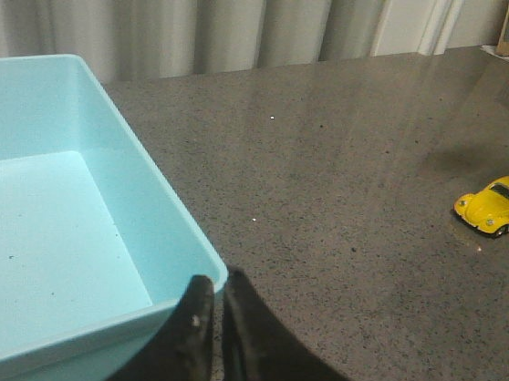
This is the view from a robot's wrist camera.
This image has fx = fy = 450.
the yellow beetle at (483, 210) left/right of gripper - Right
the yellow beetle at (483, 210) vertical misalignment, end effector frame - 3.6 in down
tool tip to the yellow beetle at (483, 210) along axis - 12.2 in
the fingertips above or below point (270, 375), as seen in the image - Above
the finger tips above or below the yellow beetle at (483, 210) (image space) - Below
